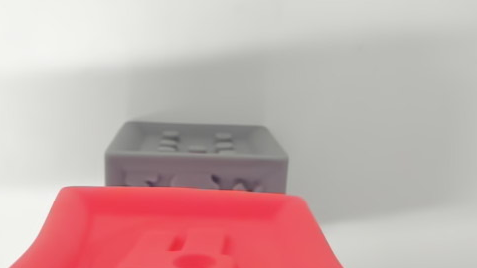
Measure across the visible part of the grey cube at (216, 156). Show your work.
Real size ≈ 5.4 cm
Edge pixels: (106, 152), (287, 160)
Size in the image = √((287 − 106)² + (160 − 152)²) = 181 px
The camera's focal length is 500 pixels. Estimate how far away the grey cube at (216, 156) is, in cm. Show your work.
Distance = focal length × real size ÷ size in the image = 500 × 5.4 ÷ 181 = 14.9 cm
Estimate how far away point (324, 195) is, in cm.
20.4
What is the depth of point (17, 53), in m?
0.189
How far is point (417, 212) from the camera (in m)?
0.206
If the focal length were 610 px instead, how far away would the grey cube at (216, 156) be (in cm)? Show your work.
Distance = focal length × real size ÷ size in the image = 610 × 5.4 ÷ 181 = 18.2 cm
